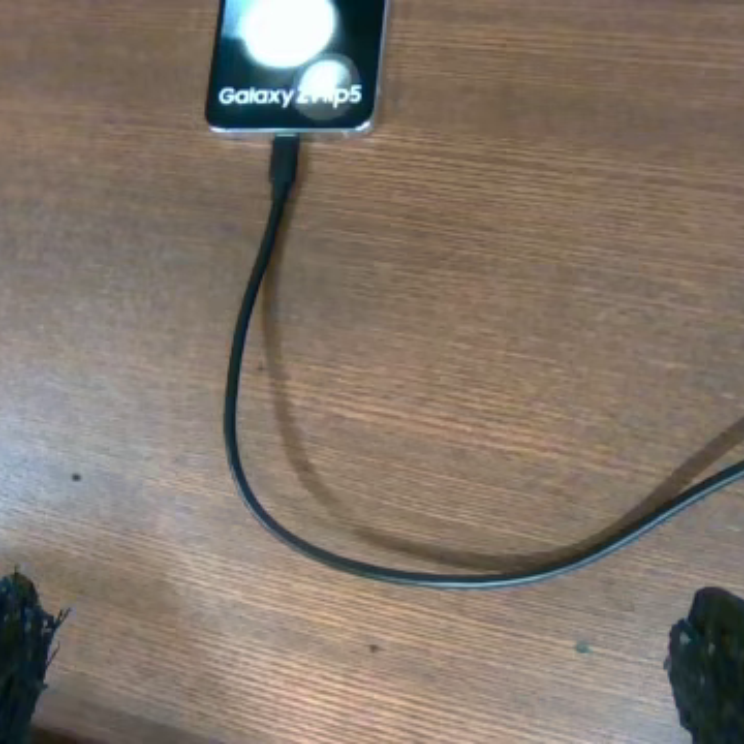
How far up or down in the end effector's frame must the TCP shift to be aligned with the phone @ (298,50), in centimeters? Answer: 7.6 up
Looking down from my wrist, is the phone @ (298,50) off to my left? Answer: Yes
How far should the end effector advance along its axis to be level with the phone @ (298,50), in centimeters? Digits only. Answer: 22.5
